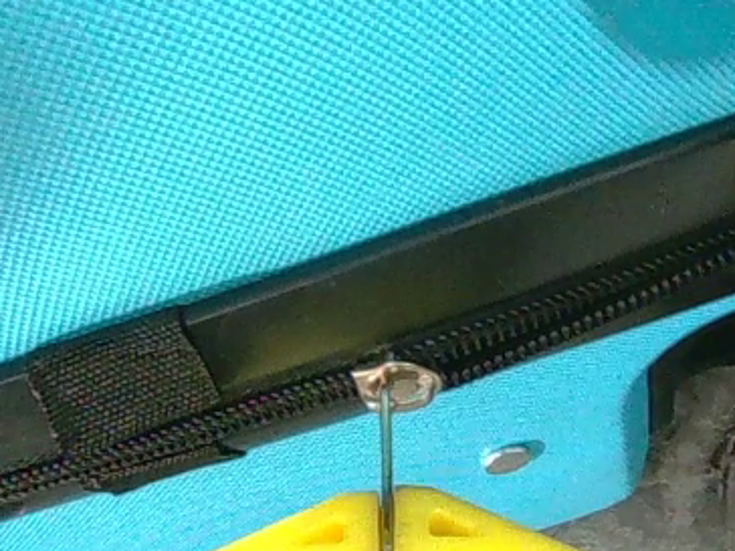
So how far away from us is the spot at pixel (368, 261) in this picture?
[a] 1.9 inches
[b] 4.2 inches
Answer: [b] 4.2 inches
the depth at the spot at pixel (647, 475)?
[a] 8.5 inches
[b] 13.0 inches
[c] 19.9 inches
[d] 30.4 inches
Answer: [a] 8.5 inches
So how far away from us is the spot at pixel (433, 507) in this picture?
[a] 15.4 inches
[b] 1.6 inches
[c] 3.4 inches
[d] 7.3 inches
Answer: [c] 3.4 inches
What is the Euclidean distance between the spot at pixel (261, 212) and the spot at pixel (433, 507)?
[a] 1.7 inches
[b] 0.8 inches
[c] 0.5 inches
[d] 1.1 inches
Answer: [a] 1.7 inches
Give the depth of the spot at pixel (667, 184) relative to the camera.
[a] 7.3 inches
[b] 4.2 inches
Answer: [b] 4.2 inches
If I'm looking through this camera, how far away is the spot at pixel (261, 212)?
[a] 6.5 inches
[b] 4.0 inches
Answer: [b] 4.0 inches
